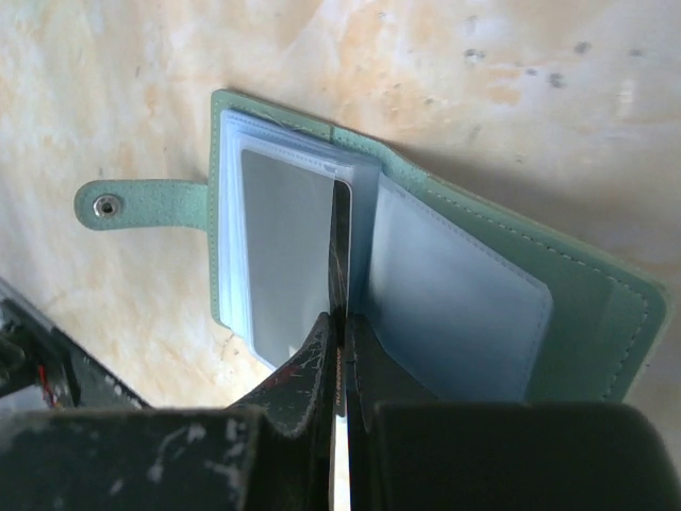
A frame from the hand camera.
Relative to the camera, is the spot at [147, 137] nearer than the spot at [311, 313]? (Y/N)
N

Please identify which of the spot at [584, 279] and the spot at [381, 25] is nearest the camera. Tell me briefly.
the spot at [584, 279]

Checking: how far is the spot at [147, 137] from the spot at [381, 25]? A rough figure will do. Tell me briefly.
Estimated: 6 inches.

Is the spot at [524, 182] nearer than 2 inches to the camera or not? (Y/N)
N

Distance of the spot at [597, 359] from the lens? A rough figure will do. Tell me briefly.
Estimated at 4 inches.

